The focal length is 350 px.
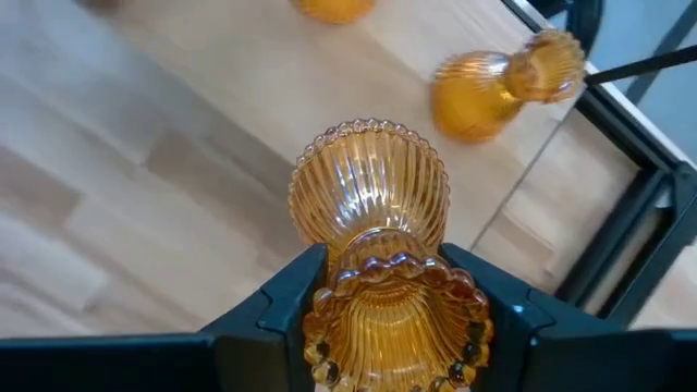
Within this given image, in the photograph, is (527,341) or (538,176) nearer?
(527,341)

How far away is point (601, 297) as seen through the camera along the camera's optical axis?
0.354m

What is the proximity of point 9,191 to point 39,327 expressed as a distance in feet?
0.353

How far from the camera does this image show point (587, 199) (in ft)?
1.146

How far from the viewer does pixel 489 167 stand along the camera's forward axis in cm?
28.0

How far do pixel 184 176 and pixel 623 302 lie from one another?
430 millimetres

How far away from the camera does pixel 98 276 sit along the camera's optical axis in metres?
0.278

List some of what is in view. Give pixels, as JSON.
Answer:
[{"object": "amber ribbed glass holder", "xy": [370, 195]}]

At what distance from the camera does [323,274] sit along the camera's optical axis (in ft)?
0.289

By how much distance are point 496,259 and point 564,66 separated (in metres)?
0.201

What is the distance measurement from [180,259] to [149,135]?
10.2 centimetres

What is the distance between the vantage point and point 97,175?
0.272 metres

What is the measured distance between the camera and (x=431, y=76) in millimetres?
265

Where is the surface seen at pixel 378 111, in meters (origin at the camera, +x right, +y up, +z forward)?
(0.018, 0.063, 0.261)

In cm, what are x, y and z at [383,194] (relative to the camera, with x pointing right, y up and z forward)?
(1.0, 0.1, 11.9)

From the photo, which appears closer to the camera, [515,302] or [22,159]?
[515,302]

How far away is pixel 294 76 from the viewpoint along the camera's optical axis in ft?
0.817

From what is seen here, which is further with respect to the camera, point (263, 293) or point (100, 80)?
point (100, 80)
